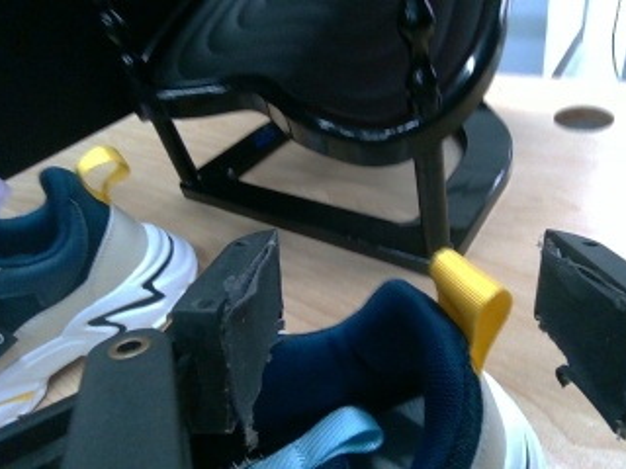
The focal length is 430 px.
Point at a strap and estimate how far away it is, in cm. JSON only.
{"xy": [472, 298], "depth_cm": 10.7}
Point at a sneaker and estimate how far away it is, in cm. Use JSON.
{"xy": [79, 274], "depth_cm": 23.1}
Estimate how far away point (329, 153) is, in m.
0.227
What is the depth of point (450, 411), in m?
0.108
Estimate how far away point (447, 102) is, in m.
0.203
